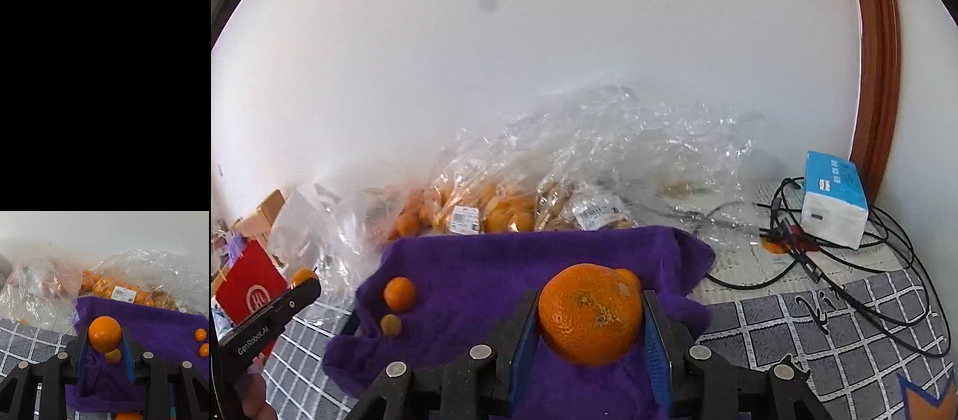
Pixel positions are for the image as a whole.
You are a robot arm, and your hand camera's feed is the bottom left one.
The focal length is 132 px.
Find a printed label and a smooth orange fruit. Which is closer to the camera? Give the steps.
Printed label: at (124, 294), depth ≈ 32.7 cm
Smooth orange fruit: at (105, 333), depth ≈ 10.2 cm
Comparison: 10.2 < 32.7
Closer: smooth orange fruit
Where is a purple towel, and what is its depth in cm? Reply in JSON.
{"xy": [160, 330], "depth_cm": 27.2}
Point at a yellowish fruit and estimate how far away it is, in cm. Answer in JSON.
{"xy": [114, 355], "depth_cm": 18.5}
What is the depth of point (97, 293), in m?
0.34
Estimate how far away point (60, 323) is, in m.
0.22
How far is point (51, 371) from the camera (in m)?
0.06
